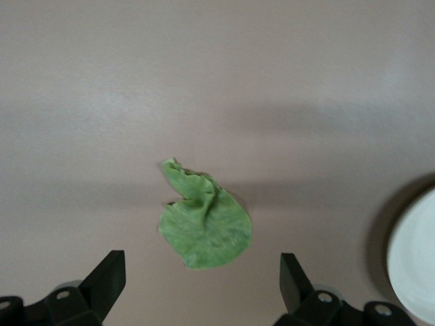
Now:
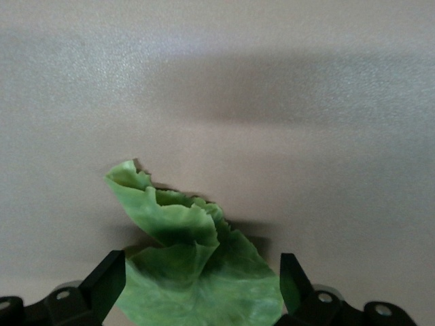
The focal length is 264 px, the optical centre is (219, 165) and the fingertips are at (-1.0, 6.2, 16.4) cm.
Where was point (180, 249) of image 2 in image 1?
[197, 199]
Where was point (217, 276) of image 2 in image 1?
[216, 215]
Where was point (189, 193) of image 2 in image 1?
[200, 172]
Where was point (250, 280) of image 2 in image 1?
[233, 216]
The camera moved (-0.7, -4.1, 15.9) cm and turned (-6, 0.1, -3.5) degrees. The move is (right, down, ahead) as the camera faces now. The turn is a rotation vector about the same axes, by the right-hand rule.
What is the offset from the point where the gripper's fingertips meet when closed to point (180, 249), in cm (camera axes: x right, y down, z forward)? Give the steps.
Same point in image 1: (197, 199)
Lens distortion: small
Without the rotation = (197, 199) rotated by (6, -0.1, 3.5) degrees = (196, 170)
Parallax in y = 170 - 249 = -79 px
Pixels from centre = 170 - 165 = 5 px
Depth = (focal length * move down - pixels from centre * move ahead) / parallax = (264 * (-4.1) - 5 * 15.9) / (-79) = (-1082.4 - 79.5) / (-79) = -1161.9 / (-79) = 14.7 cm
Right of the camera = (x - centre x) * depth / focal length = (180 - 219) * 14.7 / 264 = -2.2 cm
Down from the camera = (y - centre y) * depth / focal length = (249 - 165) * 14.7 / 264 = 4.7 cm
From the fingertips = (right, down, depth) - fingertips = (-2.2, 4.7, 14.7) - (-1.0, 6.2, 16.4) = (-1.2, -1.5, -1.7) cm
If I closed now, would that point be between the fingertips? maybe
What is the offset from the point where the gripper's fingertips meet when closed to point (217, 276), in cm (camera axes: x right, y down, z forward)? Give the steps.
Same point in image 1: (216, 215)
Lens distortion: small
Without the rotation = (216, 215) rotated by (6, -0.1, 3.5) degrees = (213, 187)
Parallax in y = 187 - 276 = -89 px
Pixels from centre = 187 - 165 = 22 px
Depth = (focal length * move down - pixels from centre * move ahead) / parallax = (264 * (-4.1) - 22 * 15.9) / (-89) = (-1082.4 - 349.8) / (-89) = -1432.2 / (-89) = 16.1 cm
Right of the camera = (x - centre x) * depth / focal length = (217 - 219) * 16.1 / 264 = -0.1 cm
Down from the camera = (y - centre y) * depth / focal length = (276 - 165) * 16.1 / 264 = 6.8 cm
From the fingertips = (right, down, depth) - fingertips = (-0.1, 6.8, 16.1) - (-1.0, 6.2, 16.4) = (0.9, 0.6, -0.3) cm
If I closed now, would that point be between the fingertips? yes
